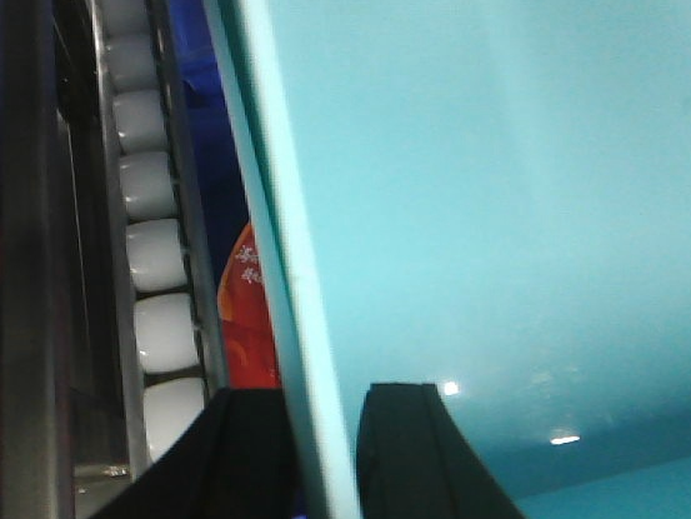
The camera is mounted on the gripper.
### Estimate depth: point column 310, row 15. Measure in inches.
8.0 in.

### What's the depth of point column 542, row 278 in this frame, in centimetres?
20.5 cm.

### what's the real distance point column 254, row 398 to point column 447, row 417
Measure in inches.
1.2 in.

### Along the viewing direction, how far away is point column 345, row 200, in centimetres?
19.8 cm.

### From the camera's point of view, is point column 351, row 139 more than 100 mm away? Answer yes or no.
Yes.

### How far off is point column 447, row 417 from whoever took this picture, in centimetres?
9.4 cm.

